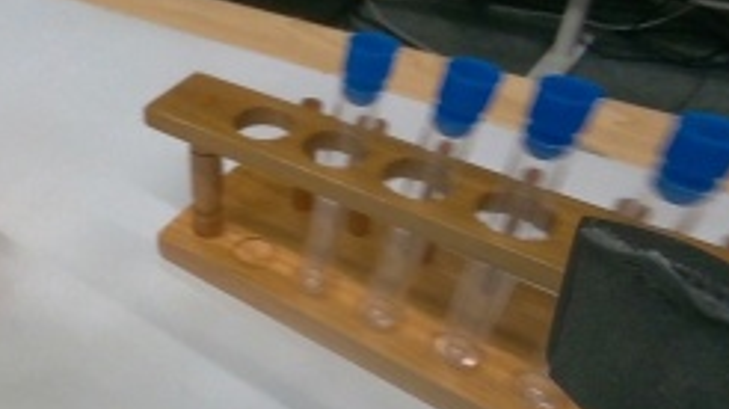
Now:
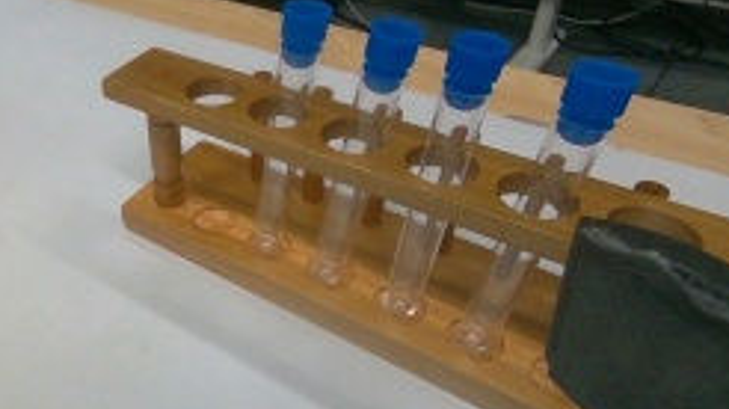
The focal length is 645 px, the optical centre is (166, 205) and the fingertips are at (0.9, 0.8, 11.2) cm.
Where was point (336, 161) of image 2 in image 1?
[398, 207]
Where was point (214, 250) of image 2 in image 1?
[255, 285]
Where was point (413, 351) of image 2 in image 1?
[467, 401]
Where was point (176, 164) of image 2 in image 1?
[217, 194]
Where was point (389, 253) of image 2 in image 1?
[445, 296]
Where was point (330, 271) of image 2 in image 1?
[380, 313]
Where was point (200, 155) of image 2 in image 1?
[238, 180]
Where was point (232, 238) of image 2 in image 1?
[275, 273]
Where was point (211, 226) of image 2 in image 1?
[253, 259]
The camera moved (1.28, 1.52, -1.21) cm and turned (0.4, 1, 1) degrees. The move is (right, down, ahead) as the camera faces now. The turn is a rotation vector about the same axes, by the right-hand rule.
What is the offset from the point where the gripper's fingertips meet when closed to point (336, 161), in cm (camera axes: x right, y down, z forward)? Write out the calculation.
In image 1: (398, 207)
Lens distortion: small
Corrected for the turn = (398, 207) rotated by (-0.4, -1, -1) degrees = (385, 208)
Shift in x = 385 − 336 = 49 px
Pixels from centre = 385 − 166 = 219 px
Depth = (focal length × move right − pixels from centre × move ahead) / shift = (645 × 1.28 − 219 × (-1.21)) / 49 = (825.6 − (-264.99)) / 49 = 1090.59 / 49 = 22.3 cm
Right of the camera = (x − centre x) × depth / focal length = (336 − 166) × 22.3 / 645 = 5.9 cm
Down from the camera = (y − centre y) × depth / focal length = (161 − 205) × 22.3 / 645 = -1.5 cm
From the fingertips = (right, down, depth) − fingertips = (5.9, -1.5, 22.3) − (0.9, 0.8, 11.2) = (5.0, -2.3, 11.1) cm
Between the fingers? no
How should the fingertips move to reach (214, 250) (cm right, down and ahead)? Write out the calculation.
In image 1: (255, 285)
Lens distortion: small
Corrected for the turn = (255, 285) rotated by (-0.4, -1, -1) degrees = (245, 288)
Shift in y = 288 − 250 = 38 px
Pixels from centre = 288 − 205 = 83 px
Depth = (focal length × move down − pixels from centre × move ahead) / shift = (645 × 1.52 − 83 × (-1.21)) / 38 = (980.4 − (-100.43)) / 38 = 1080.83 / 38 = 28.4 cm
Right of the camera = (x − centre x) × depth / focal length = (214 − 166) × 28.4 / 645 = 2.1 cm
Down from the camera = (y − centre y) × depth / focal length = (250 − 205) × 28.4 / 645 = 2.0 cm
From the fingertips = (right, down, depth) − fingertips = (2.1, 2.0, 28.4) − (0.9, 0.8, 11.2) = (1.2, 1.2, 17.2) cm
Between the fingers? no
